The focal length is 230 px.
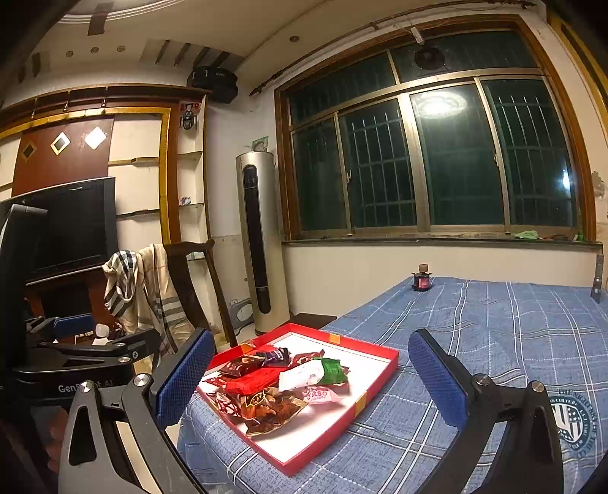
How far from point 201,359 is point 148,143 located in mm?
2250

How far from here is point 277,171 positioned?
7.239 ft

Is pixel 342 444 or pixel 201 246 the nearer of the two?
pixel 342 444

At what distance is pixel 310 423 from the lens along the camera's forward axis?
0.240 meters

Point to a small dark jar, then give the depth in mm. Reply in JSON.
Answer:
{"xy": [421, 278], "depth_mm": 725}

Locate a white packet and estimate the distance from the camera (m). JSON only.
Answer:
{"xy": [300, 376], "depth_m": 0.279}

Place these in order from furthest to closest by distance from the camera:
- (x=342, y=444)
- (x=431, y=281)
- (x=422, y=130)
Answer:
(x=422, y=130) → (x=431, y=281) → (x=342, y=444)

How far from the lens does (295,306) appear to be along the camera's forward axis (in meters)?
2.372

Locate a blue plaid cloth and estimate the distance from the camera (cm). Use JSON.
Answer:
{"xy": [494, 327], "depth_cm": 35.9}

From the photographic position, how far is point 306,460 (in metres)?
0.180

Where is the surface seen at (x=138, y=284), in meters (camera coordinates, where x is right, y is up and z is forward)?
(-0.503, -0.066, 0.549)

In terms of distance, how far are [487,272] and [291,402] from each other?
142.6cm

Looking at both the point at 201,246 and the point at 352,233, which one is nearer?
the point at 201,246

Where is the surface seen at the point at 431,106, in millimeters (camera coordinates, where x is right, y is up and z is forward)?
(890, 1138, 1261)

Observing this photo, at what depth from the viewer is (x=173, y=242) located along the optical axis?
1.722 meters

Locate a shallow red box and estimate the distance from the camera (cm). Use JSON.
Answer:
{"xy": [350, 418], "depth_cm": 23.6}

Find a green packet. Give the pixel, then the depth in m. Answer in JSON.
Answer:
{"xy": [334, 371], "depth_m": 0.302}

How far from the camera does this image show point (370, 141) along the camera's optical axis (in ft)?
5.704

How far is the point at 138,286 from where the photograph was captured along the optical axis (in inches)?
21.49

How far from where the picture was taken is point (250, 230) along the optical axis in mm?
1959

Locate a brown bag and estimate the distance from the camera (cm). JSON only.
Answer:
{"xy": [274, 410], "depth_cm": 22.9}

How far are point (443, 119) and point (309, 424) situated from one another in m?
1.835

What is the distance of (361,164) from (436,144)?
27.05 inches
